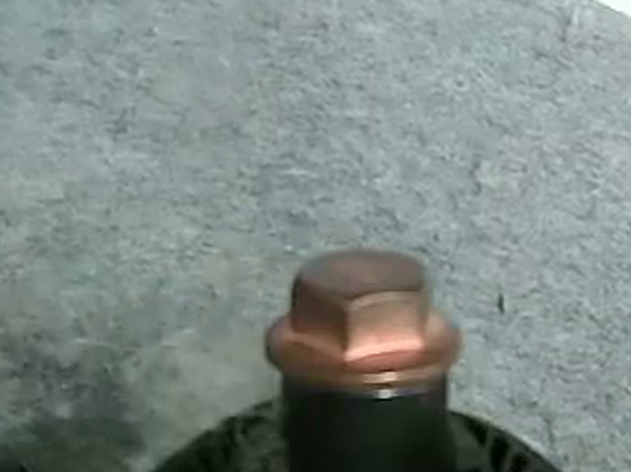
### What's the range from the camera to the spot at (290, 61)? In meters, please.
I'd say 0.347 meters.

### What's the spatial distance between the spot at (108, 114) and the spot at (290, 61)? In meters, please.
I'd say 0.072 meters.

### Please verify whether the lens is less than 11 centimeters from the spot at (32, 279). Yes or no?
No

